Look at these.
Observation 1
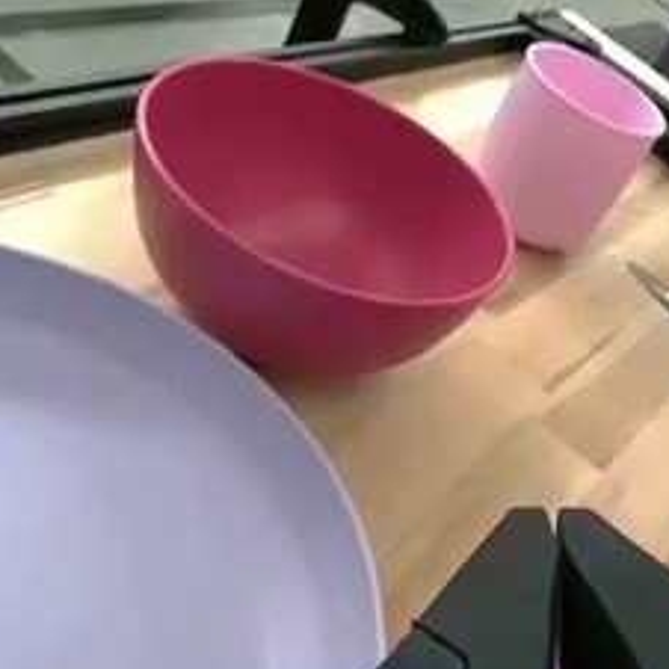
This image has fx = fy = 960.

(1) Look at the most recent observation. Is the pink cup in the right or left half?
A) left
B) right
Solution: B) right
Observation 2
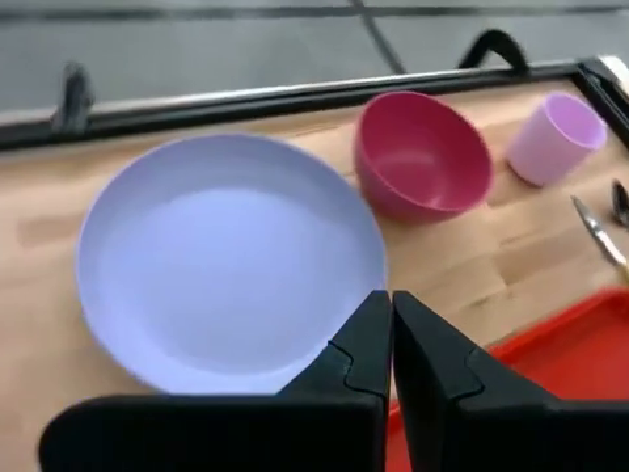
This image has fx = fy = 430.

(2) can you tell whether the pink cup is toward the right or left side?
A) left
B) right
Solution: B) right
